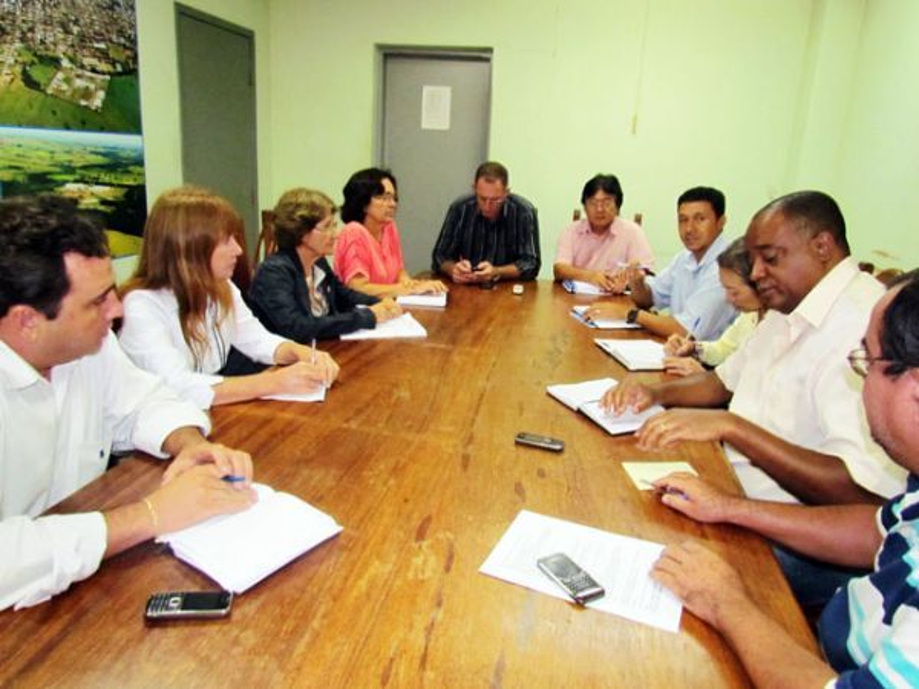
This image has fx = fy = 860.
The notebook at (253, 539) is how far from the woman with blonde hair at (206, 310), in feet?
approximately 3 feet
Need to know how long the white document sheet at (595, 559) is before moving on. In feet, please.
approximately 1 foot
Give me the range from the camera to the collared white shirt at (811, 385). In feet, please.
approximately 6 feet
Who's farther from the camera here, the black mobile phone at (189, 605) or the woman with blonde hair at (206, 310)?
the woman with blonde hair
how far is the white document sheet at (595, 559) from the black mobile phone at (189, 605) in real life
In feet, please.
approximately 2 feet
